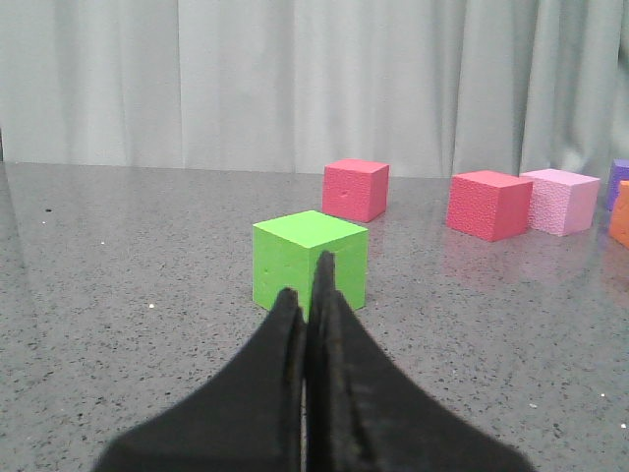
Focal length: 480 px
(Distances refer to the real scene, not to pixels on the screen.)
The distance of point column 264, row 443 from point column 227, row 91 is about 0.745 m.
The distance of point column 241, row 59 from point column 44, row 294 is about 0.490 m.
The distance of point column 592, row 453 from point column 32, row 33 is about 0.851 m.
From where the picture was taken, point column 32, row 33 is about 0.739 m away.
